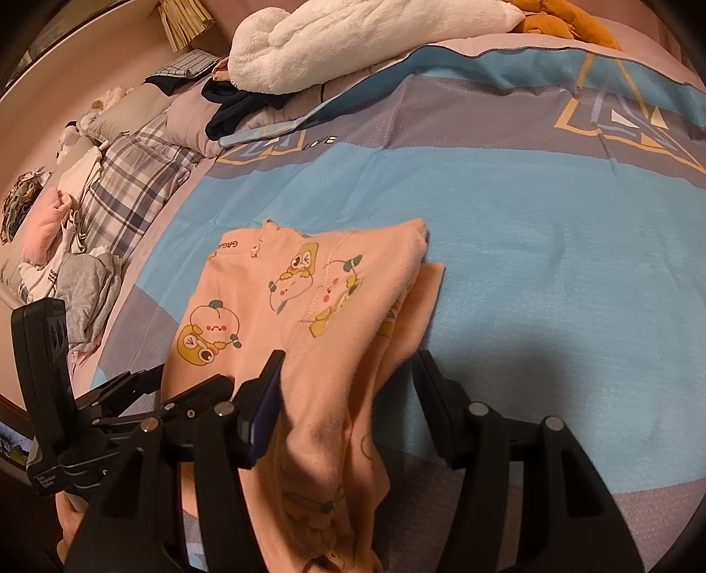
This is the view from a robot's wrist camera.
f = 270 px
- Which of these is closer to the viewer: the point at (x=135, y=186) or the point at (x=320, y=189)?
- The point at (x=320, y=189)
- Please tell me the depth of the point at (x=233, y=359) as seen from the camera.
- 16.3 cm
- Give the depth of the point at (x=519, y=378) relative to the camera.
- 10.9 cm
